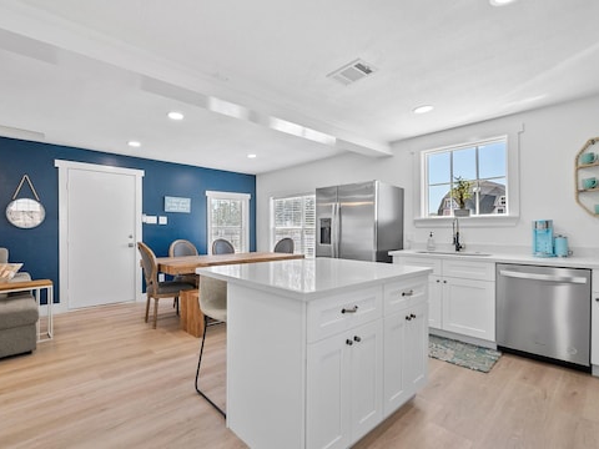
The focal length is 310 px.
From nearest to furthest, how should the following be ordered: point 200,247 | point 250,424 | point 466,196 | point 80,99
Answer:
point 250,424 → point 80,99 → point 466,196 → point 200,247

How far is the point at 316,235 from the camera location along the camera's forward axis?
452 centimetres

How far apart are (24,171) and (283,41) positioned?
407 centimetres

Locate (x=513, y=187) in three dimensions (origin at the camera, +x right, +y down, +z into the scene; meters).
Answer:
(2.23, -0.39, 3.45)

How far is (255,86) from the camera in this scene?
2589 mm

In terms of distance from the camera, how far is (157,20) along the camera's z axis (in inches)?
68.7

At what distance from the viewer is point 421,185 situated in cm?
412

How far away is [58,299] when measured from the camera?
4.10 meters

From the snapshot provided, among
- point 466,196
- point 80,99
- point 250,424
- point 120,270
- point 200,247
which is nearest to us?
point 250,424

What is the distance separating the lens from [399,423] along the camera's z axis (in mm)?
1924

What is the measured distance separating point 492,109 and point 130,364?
165 inches

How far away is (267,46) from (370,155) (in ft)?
8.92

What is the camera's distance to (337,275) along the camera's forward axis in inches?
72.0

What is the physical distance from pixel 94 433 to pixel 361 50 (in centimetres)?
292

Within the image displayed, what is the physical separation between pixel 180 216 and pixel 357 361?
4.65 metres

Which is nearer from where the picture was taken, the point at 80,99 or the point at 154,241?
the point at 80,99

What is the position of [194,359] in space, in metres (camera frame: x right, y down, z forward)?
(-0.97, 1.23, 2.73)

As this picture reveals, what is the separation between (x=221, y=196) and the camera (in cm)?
605

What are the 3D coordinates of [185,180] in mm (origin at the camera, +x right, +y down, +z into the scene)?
(-2118, -812, 5526)

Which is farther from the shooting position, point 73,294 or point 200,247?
point 200,247

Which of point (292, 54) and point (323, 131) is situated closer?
point (292, 54)

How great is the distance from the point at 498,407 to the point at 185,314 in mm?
3011

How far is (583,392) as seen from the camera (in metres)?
2.40
